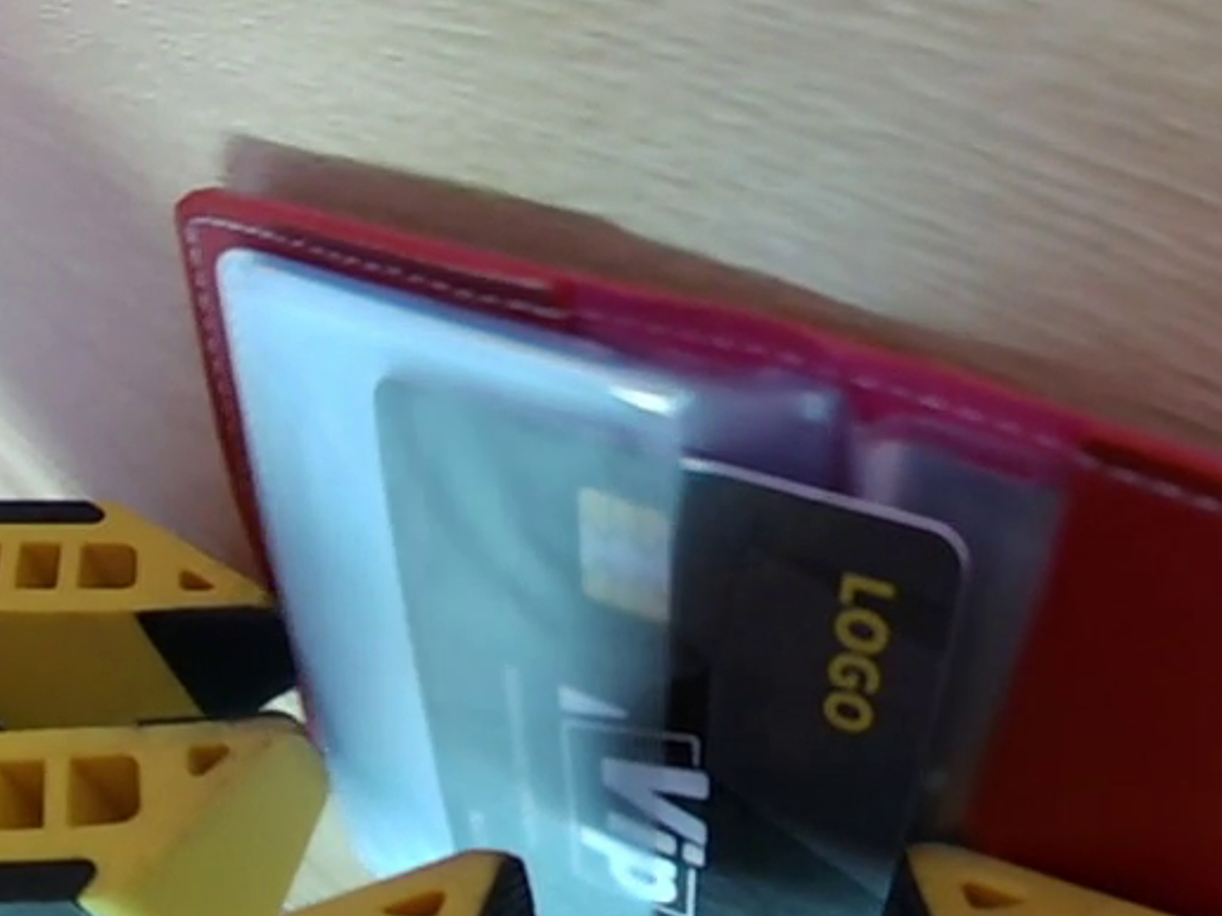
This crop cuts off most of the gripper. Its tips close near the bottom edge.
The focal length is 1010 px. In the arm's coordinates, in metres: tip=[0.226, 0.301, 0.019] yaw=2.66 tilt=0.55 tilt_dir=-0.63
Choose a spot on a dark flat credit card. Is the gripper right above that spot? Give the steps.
Dark flat credit card: at (777, 696)
Going straight down, the gripper lands at: (735, 867)
Error right in the picture ≈ 0.003 m
Error up in the picture ≈ 0.024 m
Picture right, in the arm's axes = (cos(yaw), sin(yaw)) = (cos(2.66), sin(2.66)) = (-0.886, 0.463)
Picture up, in the arm's axes = (-sin(yaw), cos(yaw)) = (-0.463, -0.886)
Move = error right * picture right + error up * picture up = 0.003 * (-0.886, 0.463) + 0.024 * (-0.463, -0.886) = (-0.014, -0.020) m
New position = tip + move = (0.226, 0.301) + (-0.014, -0.020) = (0.212, 0.281) m
Length of the move = sqrt((-0.014)^2 + (-0.020)^2) = 0.024 m
Lined up (within 0.02 m)? 0.024 >= 0.02, so no
